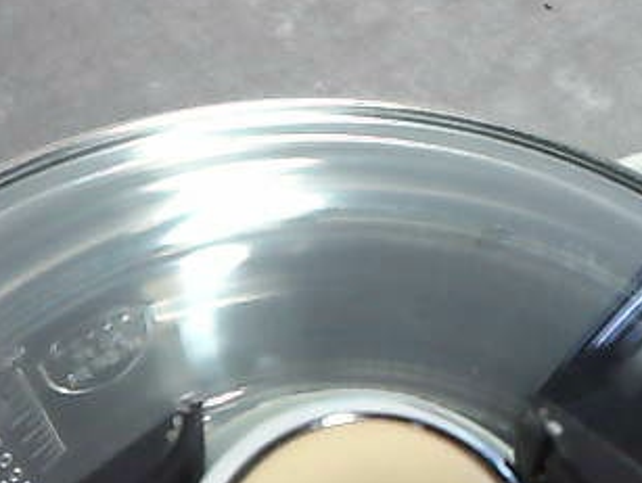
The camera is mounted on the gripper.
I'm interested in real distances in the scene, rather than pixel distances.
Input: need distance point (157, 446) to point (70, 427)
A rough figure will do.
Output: 7 cm
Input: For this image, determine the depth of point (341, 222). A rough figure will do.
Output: 19 cm
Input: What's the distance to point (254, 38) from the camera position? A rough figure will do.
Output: 44 cm
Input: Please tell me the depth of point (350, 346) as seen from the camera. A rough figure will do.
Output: 19 cm
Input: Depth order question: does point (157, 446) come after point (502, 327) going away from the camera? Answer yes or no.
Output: no
